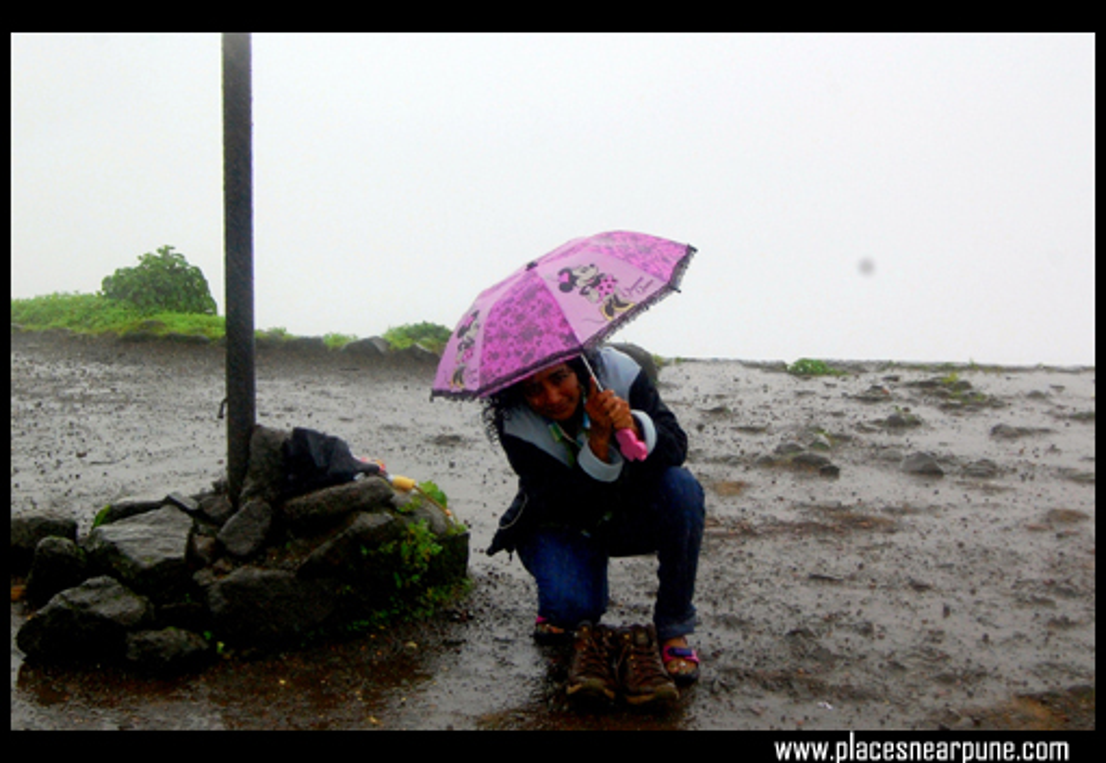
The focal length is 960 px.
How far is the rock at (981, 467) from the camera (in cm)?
753.9
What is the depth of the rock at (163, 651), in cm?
399.4
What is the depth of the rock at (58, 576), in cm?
446.9
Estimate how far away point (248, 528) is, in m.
4.48
